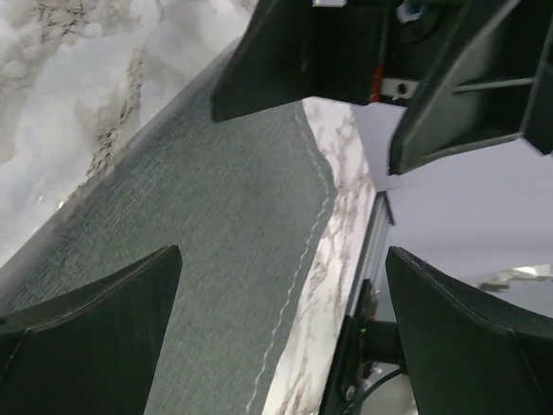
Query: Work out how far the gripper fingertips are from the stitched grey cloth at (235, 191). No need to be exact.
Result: Around 18 cm to the stitched grey cloth.
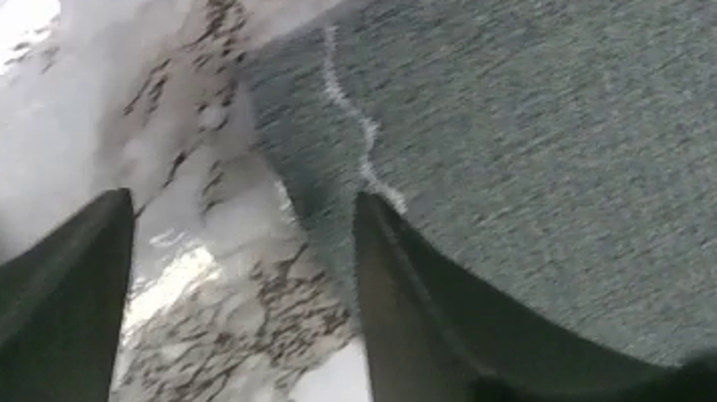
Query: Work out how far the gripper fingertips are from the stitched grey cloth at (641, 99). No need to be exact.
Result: Around 10 cm to the stitched grey cloth.
